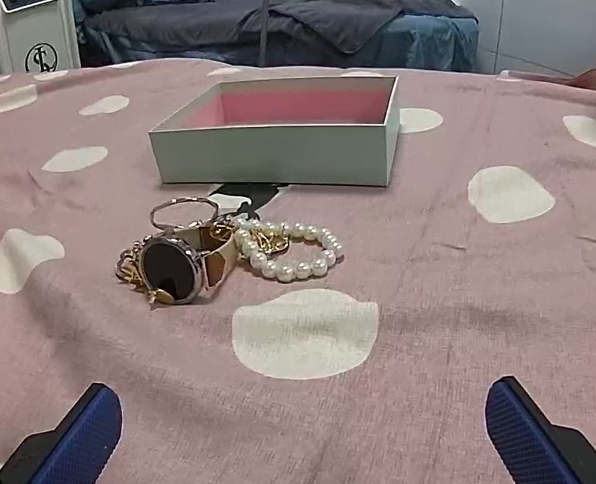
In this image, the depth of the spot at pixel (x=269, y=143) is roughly 34.5 centimeters.
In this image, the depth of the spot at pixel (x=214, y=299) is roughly 24.6 centimeters.
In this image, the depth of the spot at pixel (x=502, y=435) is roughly 9.7 centimeters.
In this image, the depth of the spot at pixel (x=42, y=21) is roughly 130.6 centimeters.
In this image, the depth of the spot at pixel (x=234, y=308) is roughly 23.3 centimeters.
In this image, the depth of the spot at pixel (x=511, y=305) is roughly 20.7 centimeters.
